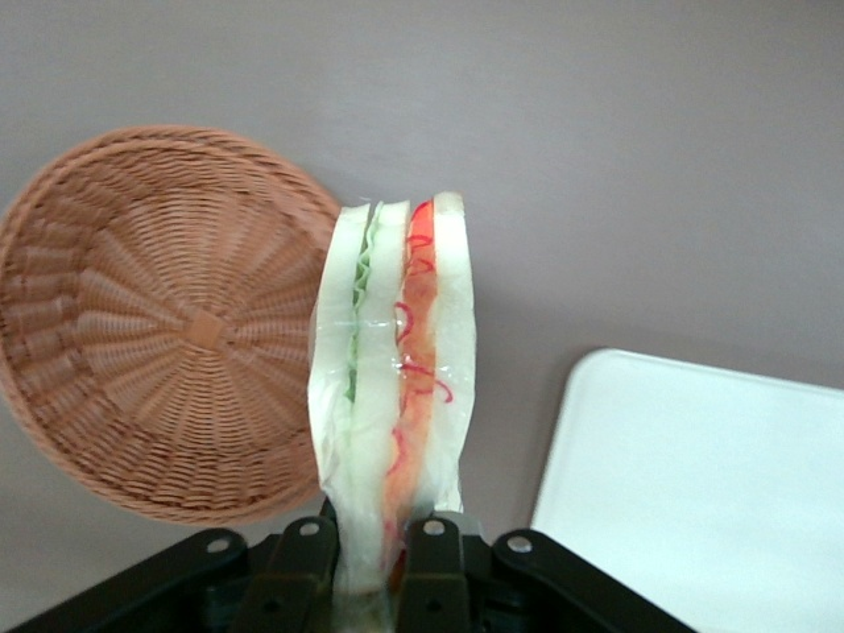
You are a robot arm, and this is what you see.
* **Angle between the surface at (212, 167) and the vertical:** 28 deg
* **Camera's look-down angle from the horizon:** 79 deg
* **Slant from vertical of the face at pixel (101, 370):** 86 deg
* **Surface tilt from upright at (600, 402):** 89 deg
